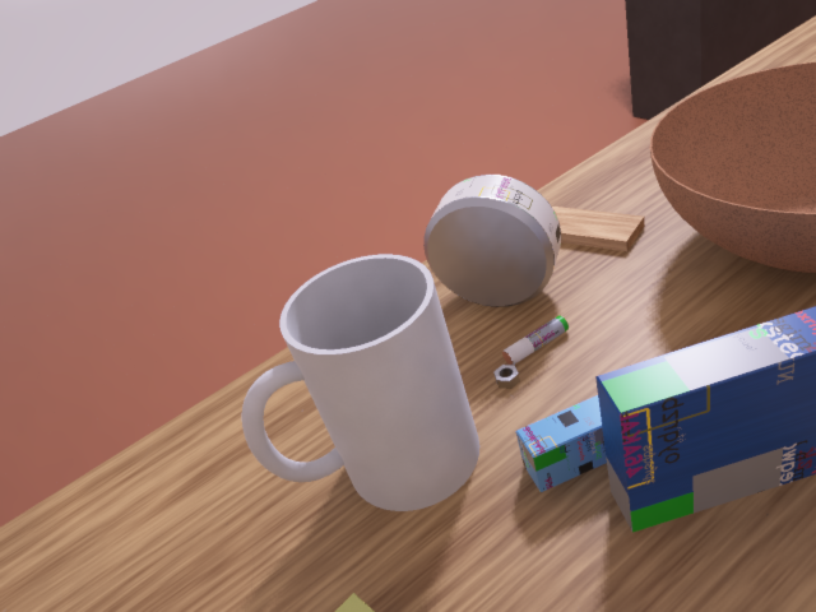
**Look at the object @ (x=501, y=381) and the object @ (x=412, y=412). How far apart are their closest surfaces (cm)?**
2.8

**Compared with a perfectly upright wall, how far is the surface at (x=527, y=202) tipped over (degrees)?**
47

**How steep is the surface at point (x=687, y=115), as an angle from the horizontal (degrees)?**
81

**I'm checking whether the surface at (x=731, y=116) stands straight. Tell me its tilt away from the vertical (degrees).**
24

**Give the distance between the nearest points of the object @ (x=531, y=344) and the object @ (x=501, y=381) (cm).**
0.4

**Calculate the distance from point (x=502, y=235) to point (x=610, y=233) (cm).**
10.5

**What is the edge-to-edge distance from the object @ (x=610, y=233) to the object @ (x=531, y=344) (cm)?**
8.6

